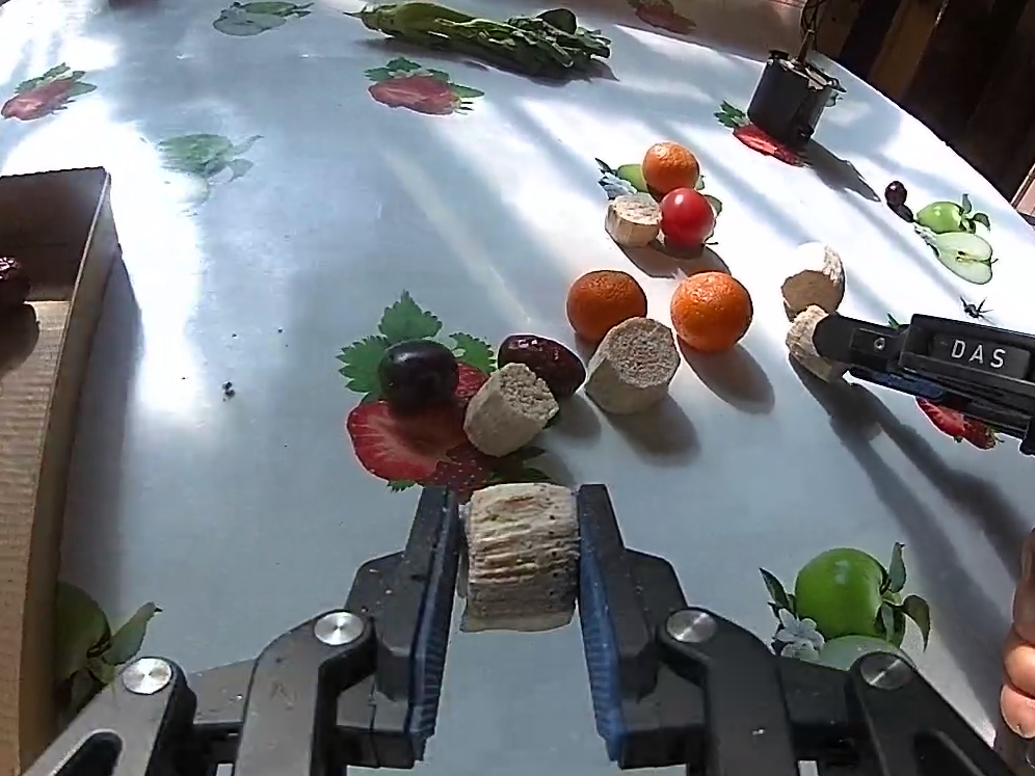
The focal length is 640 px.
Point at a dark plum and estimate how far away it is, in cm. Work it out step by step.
Pixel: (417, 372)
Endpoints: (378, 375), (456, 375)
Apparent span = 456 - 378 = 78 px
Physical span ≈ 2.6 cm
Distance from the camera = focal length * physical span / apparent span = 640 * 2.6 / 78 = 21.3 cm
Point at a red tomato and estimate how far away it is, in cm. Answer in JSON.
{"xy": [687, 216], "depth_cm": 30.5}
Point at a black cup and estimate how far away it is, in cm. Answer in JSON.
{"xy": [789, 100], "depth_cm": 43.9}
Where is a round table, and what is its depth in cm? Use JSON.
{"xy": [269, 219], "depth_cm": 27.4}
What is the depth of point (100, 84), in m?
0.341
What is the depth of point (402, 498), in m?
0.195
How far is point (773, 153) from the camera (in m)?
0.437
